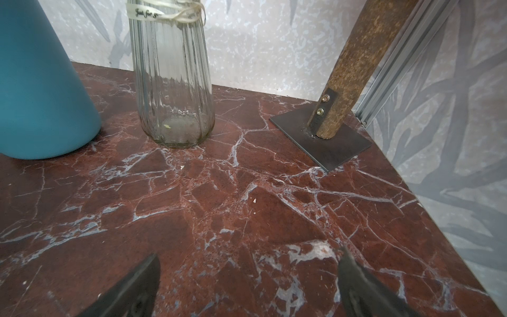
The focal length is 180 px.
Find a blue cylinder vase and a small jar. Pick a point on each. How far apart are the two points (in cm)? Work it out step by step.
Blue cylinder vase: pixel (50, 118), depth ≈ 18.3 cm
Small jar: pixel (169, 55), depth ≈ 18.0 cm
Difference in the image plane ≈ 13.8 cm
Depth difference = 18.3 - 18.0 = 0.3 cm
Total distance = √(difference in the image plane² + depth difference²) = √(13.8² + 0.3²) = 13.8 cm
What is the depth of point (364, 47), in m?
0.228
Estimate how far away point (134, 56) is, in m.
0.191
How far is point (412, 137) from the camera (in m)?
0.359
